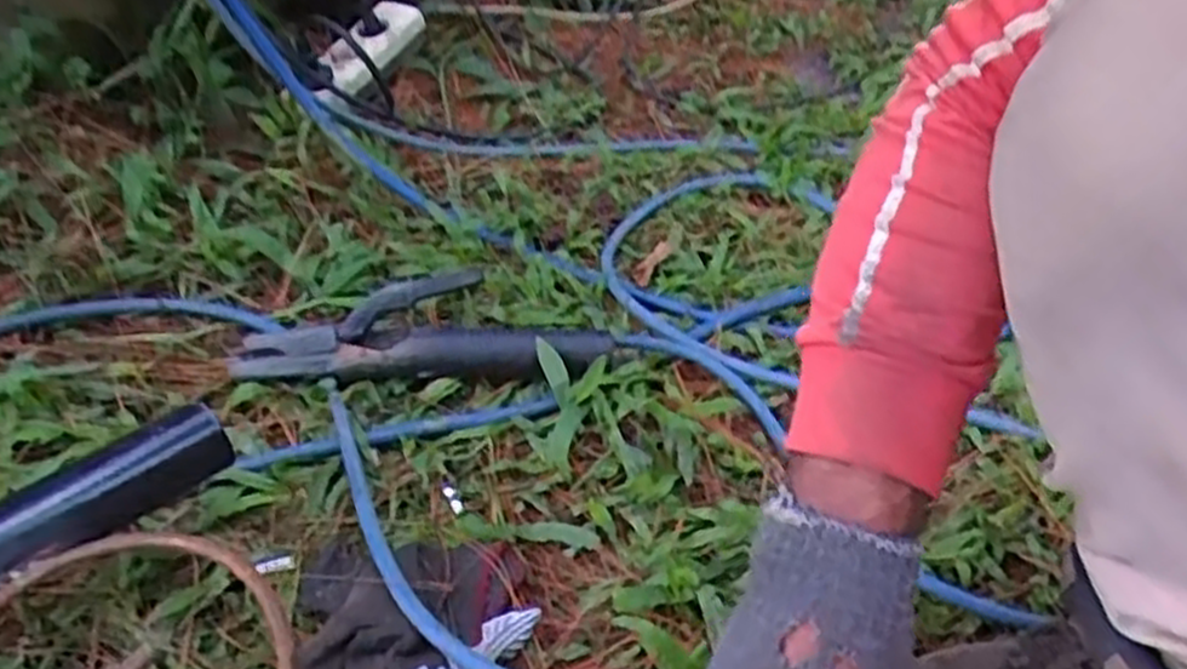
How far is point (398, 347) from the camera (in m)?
0.685
